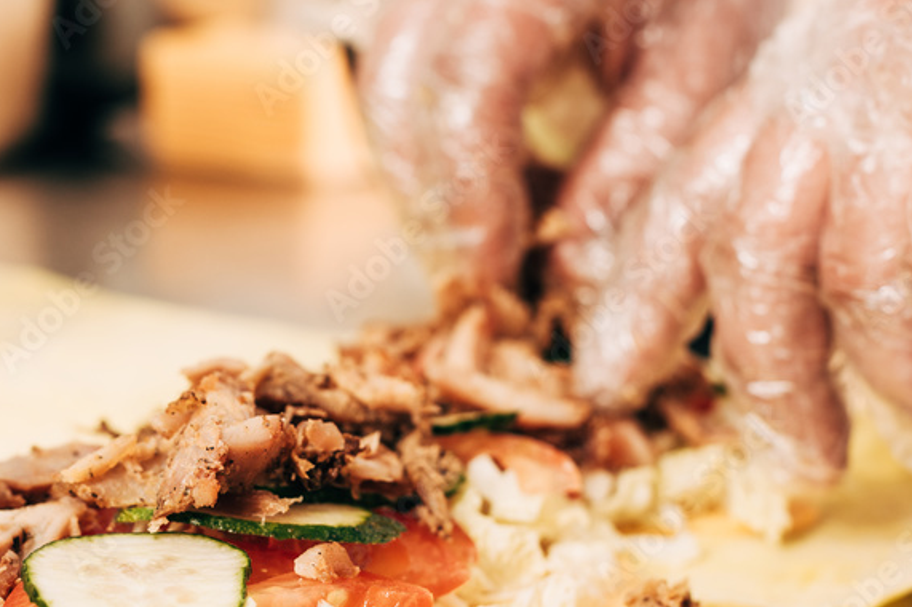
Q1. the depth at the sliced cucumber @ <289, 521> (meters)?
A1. 0.381 meters.

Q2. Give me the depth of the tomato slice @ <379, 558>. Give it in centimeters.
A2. 39.6 centimeters.

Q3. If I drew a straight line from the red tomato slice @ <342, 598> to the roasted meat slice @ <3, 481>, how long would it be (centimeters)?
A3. 6.7 centimeters.

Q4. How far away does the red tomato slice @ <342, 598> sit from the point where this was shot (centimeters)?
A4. 37.7 centimeters.

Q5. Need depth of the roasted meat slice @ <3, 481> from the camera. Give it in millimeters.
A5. 401 millimeters.

